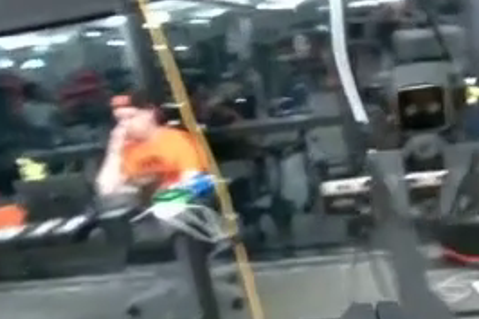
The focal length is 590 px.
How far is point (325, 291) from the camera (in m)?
3.238
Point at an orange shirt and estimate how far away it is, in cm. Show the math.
Location: (164, 155)
Opposite edges: (122, 173), (195, 143)
Size in pixels = sqrt((195 - 122)^2 + (173 - 143)^2) = 79 px
Actual size: about 39.8 cm
Depth = focal length * actual size / size in pixels = 590 * 39.8 / 79 = 297.2 cm
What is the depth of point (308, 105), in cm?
353.1
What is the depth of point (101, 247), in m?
2.189
